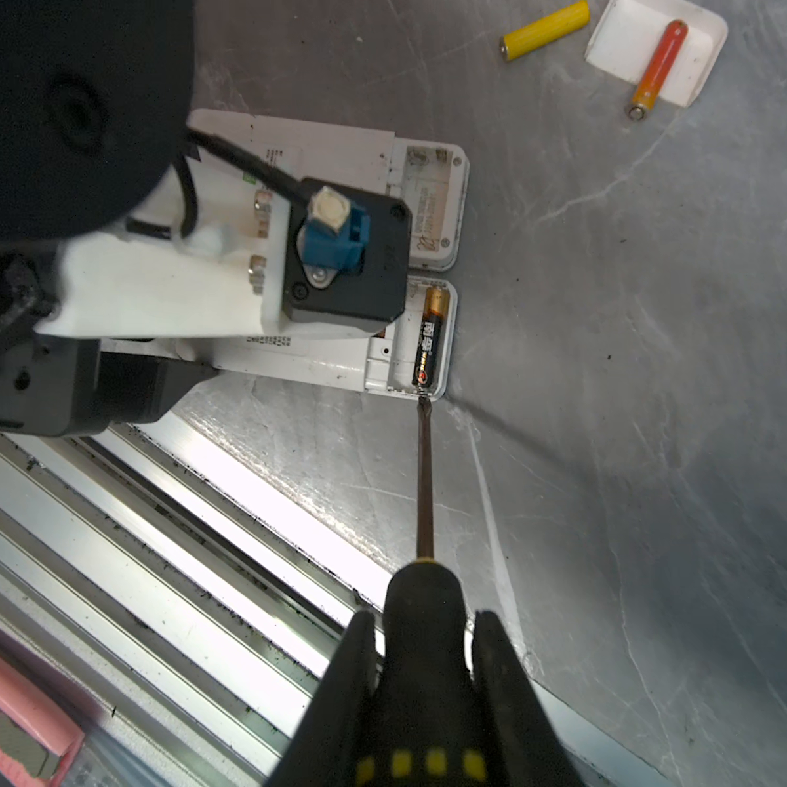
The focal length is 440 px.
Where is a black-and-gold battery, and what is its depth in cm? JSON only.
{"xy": [436, 293], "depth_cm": 20.6}
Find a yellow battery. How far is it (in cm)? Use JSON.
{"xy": [554, 31], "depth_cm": 21.2}
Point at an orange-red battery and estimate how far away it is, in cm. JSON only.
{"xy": [677, 31], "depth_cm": 20.5}
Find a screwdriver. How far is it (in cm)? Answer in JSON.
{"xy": [423, 739], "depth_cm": 6.3}
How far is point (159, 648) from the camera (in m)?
0.218
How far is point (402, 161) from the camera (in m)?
0.206
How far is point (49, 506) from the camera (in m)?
0.226
